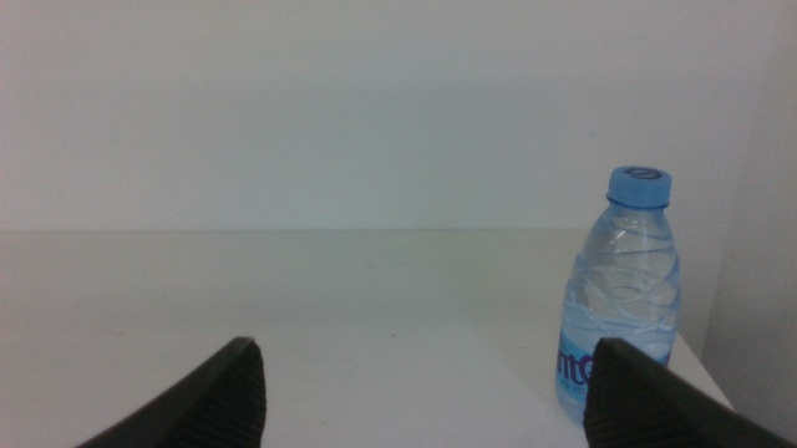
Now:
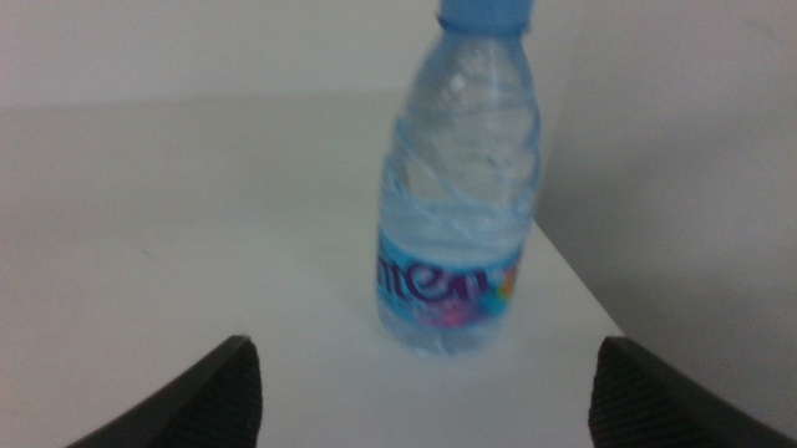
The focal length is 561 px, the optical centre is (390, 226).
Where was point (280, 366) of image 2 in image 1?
[484, 424]
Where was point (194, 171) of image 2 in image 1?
[416, 281]
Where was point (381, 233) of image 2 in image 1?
[563, 334]
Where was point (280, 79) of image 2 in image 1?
[480, 214]
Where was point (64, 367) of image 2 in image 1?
[344, 403]
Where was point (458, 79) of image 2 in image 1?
[621, 234]
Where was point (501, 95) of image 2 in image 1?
[649, 246]
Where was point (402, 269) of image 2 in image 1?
[578, 361]
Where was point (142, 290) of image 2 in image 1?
[388, 361]
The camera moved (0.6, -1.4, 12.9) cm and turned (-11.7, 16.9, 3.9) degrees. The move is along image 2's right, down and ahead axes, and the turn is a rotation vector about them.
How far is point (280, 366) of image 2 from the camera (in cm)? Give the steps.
Match in image 1: (484, 424)
Lens distortion: small
With the camera's turn undone = (484, 424) rotated by (11.7, -16.9, -3.9) degrees = (325, 300)
Shift in y = 300 - 366 = -66 px
Pixels from centre = 300 - 226 = 74 px
Depth = (focal length * move down - pixels from centre * move ahead) / shift = (561 * (-1.4) - 74 * 12.9) / (-66) = (-785.4 - 954.6) / (-66) = -1740 / (-66) = 26.4 cm
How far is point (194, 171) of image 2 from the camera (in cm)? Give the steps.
Match in image 1: (416, 281)
Lens distortion: small
With the camera's turn undone = (416, 281) rotated by (11.7, -16.9, -3.9) degrees = (247, 169)
Shift in x = 247 - 194 = 53 px
Pixels from centre = 247 - 390 = -143 px
Depth = (focal length * move right - pixels from centre * move ahead) / shift = (561 * 0.6 - (-143) * 12.9) / 53 = (336.6 - (-1844.7)) / 53 = 2181.3 / 53 = 41.2 cm
